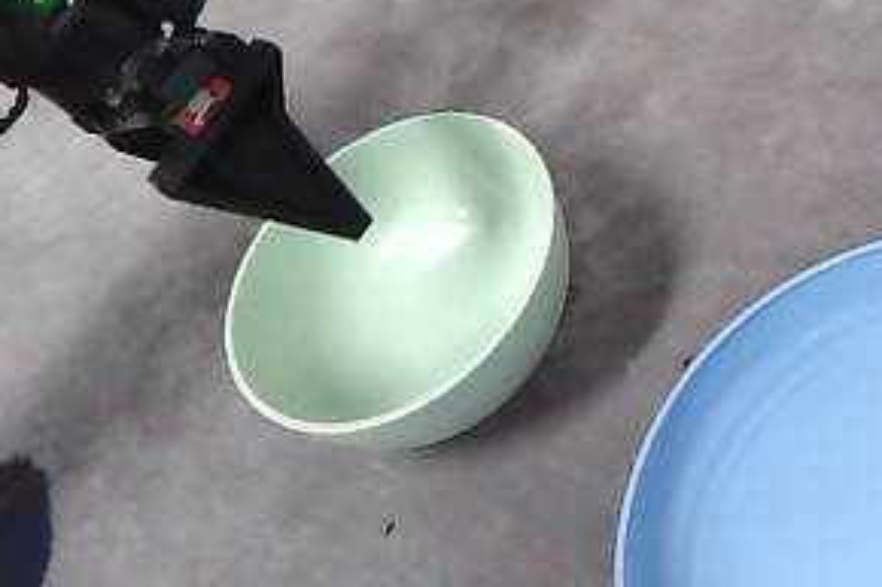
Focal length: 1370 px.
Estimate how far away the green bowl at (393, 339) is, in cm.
48.7
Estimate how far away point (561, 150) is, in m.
0.565
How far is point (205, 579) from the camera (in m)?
0.508
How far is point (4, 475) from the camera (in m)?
0.118
